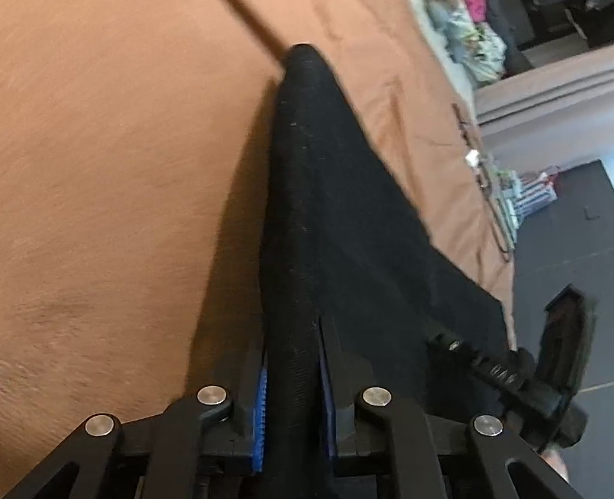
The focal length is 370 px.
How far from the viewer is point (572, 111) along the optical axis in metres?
1.436

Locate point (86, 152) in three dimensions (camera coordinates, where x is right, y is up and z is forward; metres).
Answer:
(-0.084, 0.036, 0.119)

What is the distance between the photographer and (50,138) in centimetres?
10.7

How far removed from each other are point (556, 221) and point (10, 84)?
2248mm

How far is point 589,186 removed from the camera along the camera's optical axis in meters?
1.671

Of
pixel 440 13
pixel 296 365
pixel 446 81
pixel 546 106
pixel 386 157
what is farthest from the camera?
pixel 546 106

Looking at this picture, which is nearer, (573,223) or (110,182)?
(110,182)

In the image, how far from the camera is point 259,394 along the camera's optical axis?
0.084 meters

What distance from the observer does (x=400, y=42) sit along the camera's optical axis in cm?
57.3

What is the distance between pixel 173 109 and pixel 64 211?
7.8cm

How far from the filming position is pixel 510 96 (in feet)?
4.876

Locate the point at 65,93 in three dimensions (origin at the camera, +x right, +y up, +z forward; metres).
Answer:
(-0.096, 0.061, 0.114)

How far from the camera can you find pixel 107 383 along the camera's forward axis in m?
0.107

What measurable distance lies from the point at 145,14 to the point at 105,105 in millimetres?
71

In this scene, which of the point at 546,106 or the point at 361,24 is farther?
the point at 546,106

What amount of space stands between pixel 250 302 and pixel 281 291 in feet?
0.160

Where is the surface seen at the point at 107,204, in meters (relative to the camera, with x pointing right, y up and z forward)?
(-0.075, 0.016, 0.124)

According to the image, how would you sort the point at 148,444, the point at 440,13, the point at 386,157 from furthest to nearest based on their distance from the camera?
the point at 440,13 → the point at 386,157 → the point at 148,444

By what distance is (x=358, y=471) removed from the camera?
70mm

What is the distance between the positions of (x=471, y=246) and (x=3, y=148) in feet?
2.197

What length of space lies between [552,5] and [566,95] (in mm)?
581

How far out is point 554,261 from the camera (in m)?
1.652

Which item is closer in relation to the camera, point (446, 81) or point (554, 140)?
point (446, 81)
